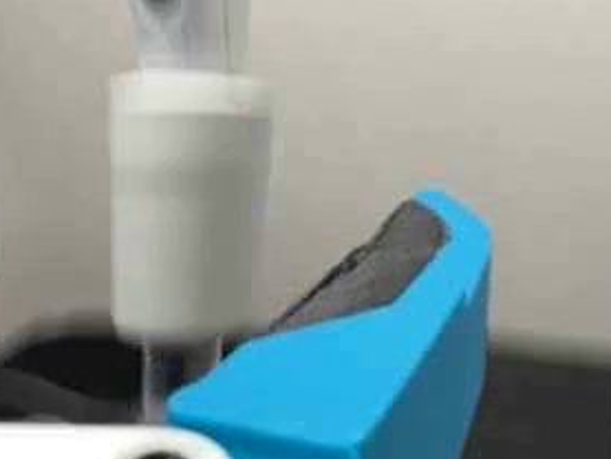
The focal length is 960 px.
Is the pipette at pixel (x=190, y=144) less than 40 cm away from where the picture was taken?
Yes
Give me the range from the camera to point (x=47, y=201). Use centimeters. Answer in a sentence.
From where the picture was taken, point (x=47, y=201) is about 116.0 cm away.
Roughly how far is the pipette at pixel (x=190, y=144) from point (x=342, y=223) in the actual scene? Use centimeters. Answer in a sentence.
Measured in 3D, the distance from the pipette at pixel (x=190, y=144) to point (x=342, y=223) is 78.6 cm.
